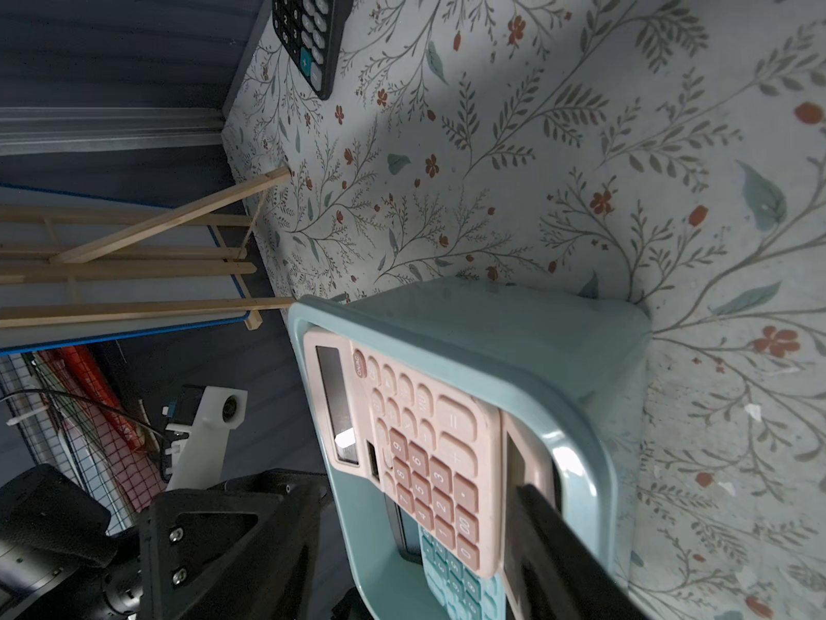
Q: Range to the black calculator?
A: ~32.9 cm
Q: How much lateral travel brings the tool tip in line with the black calculator?
A: Left 10.8 cm
Q: Looking at this wrist-camera photo, should the end effector go up or down to be pointed right at the black calculator?
A: Up
